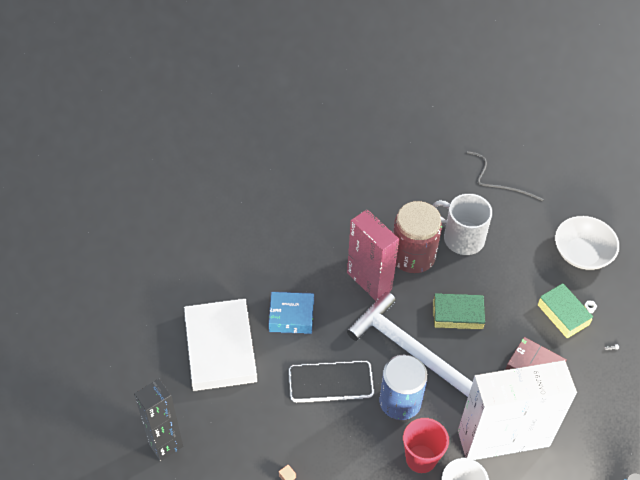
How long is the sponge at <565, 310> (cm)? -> It's about 9 cm long.
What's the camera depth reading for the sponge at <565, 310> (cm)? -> It's roughly 187 cm from the lens.
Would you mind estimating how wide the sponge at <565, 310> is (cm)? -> 6 cm, roughly.
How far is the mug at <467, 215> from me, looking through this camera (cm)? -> 200 cm.
